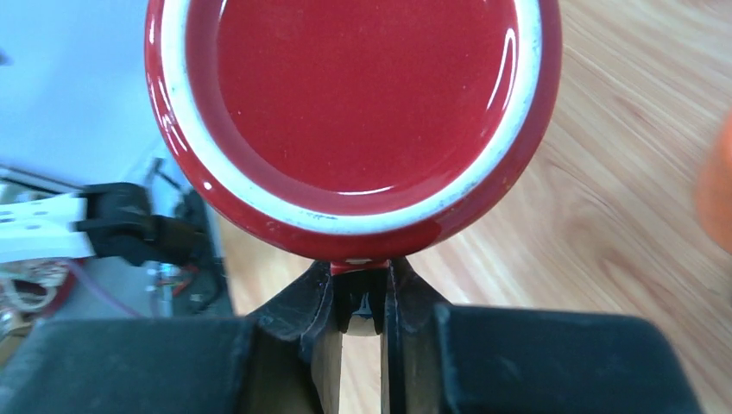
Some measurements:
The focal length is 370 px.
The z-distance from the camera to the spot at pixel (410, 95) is 10.1 centimeters.
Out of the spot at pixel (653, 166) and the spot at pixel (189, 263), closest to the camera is the spot at pixel (653, 166).
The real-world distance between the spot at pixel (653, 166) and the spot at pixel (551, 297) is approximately 11.6 centimeters.
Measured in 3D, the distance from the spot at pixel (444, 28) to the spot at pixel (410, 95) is 2.0 centimeters.
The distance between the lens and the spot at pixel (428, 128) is 10.1 centimeters.
